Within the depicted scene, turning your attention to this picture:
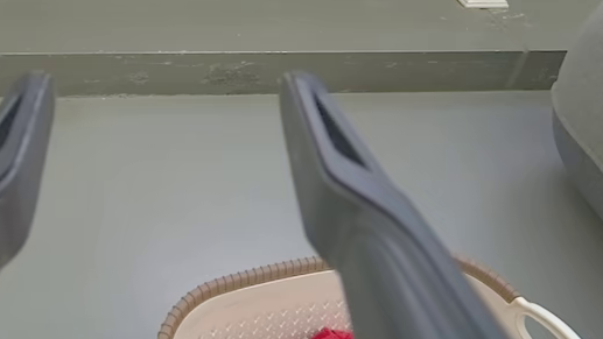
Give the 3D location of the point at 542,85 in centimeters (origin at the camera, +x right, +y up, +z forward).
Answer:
(33.8, 12.6, 91.5)

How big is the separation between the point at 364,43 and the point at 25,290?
53.6 cm

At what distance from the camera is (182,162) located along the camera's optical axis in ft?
2.27

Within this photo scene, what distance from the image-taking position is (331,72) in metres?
0.80

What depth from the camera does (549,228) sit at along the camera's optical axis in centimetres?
72.7

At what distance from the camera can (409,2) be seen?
0.92 meters

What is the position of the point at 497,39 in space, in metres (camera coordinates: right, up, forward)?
(0.271, 0.188, 0.875)

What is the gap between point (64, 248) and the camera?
57.5 centimetres

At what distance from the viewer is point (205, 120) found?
747 mm

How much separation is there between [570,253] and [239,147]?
0.37 metres

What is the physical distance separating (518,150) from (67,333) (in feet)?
1.93

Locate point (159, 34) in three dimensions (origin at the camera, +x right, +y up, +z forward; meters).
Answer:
(-0.189, 0.183, 0.752)

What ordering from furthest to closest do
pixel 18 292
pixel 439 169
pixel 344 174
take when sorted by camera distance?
pixel 439 169 > pixel 18 292 > pixel 344 174

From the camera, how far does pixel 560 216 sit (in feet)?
2.44

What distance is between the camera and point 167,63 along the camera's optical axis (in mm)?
731

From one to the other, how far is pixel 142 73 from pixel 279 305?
0.39 metres

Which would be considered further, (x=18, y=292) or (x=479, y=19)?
(x=479, y=19)

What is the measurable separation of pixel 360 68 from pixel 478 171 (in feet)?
0.63

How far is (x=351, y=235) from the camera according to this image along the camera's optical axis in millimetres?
81

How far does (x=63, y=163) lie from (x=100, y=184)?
57 mm

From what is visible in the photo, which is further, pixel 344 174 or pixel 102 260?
pixel 102 260

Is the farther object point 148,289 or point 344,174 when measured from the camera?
point 148,289

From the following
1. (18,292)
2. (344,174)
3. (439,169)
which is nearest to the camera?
(344,174)
